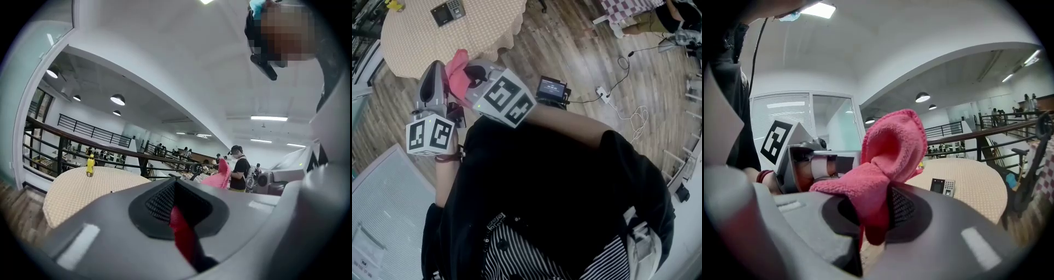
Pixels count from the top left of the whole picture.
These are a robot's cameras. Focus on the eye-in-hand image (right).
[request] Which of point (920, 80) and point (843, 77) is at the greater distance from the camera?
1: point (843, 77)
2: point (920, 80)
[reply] 2
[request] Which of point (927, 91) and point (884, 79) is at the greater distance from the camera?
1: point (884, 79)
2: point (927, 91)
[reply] 2
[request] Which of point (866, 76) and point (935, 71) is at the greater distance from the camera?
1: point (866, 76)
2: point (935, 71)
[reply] 2
